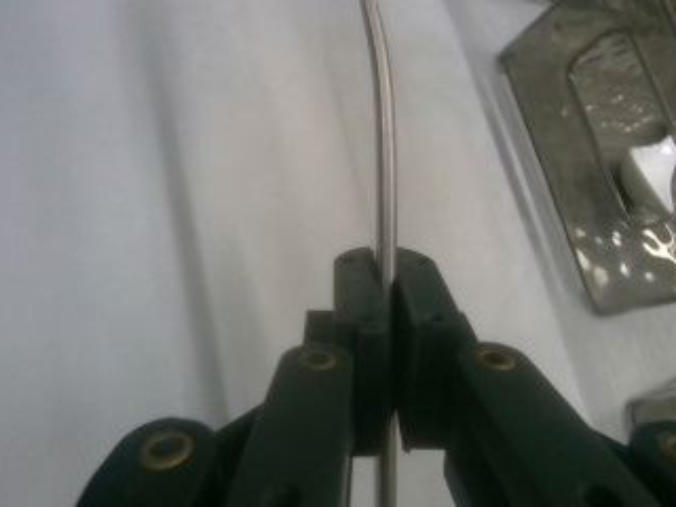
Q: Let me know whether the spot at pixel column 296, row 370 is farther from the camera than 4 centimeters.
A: Yep.
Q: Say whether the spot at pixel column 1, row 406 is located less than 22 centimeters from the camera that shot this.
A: Yep.
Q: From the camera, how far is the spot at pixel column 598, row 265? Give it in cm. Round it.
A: 21
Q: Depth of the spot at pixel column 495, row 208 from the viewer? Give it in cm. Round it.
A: 21
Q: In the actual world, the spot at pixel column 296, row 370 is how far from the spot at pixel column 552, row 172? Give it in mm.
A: 203
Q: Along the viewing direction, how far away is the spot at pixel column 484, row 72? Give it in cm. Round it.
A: 24
